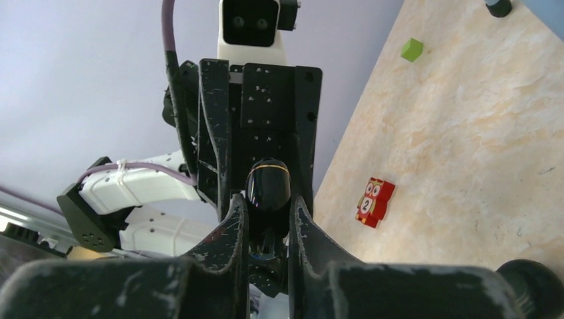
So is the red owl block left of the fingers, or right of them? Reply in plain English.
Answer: I'd say right.
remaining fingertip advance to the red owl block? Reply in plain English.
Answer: The red owl block is 14.2 cm ahead.
